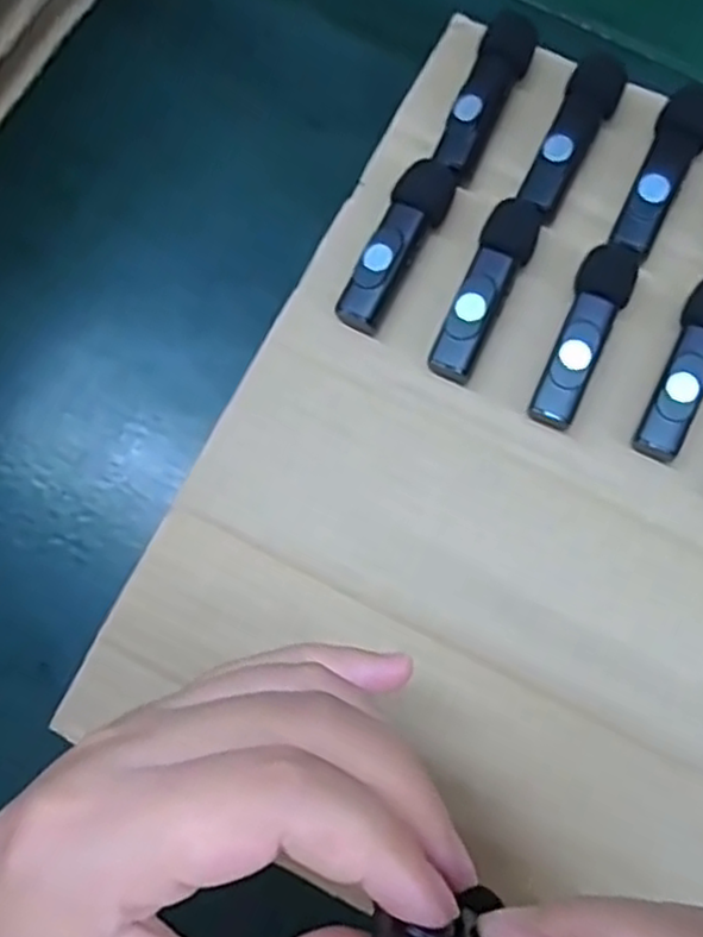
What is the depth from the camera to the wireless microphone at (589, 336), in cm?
28.4
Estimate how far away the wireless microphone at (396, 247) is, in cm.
29.2
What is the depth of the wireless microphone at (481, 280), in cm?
28.8
